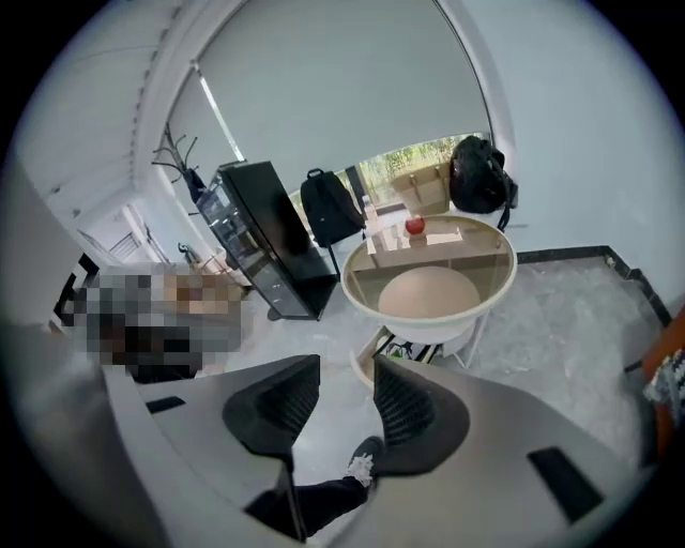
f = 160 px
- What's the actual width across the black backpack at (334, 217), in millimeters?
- 322 mm
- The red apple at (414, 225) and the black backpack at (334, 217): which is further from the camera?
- The black backpack, I'd say.
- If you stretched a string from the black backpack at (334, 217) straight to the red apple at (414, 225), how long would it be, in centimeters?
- 59.6 cm or so.
